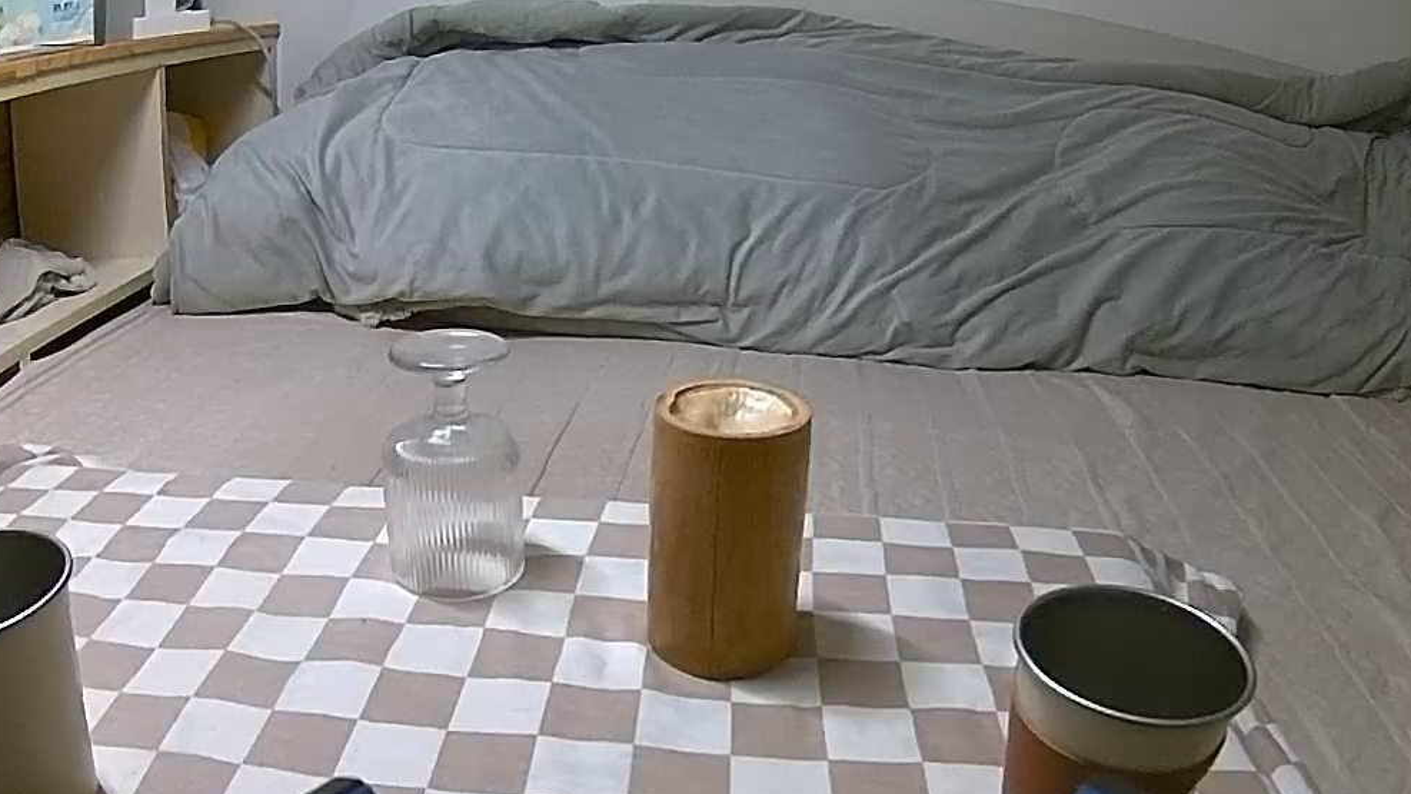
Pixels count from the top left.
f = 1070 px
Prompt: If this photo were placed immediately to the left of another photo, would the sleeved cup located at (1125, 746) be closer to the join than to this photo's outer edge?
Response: yes

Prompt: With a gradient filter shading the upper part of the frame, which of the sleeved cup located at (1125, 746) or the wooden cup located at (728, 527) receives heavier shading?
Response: the wooden cup

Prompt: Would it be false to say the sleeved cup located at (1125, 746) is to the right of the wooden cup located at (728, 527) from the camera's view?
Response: no

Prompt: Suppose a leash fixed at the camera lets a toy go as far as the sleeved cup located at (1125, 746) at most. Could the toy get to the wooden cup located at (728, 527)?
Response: no

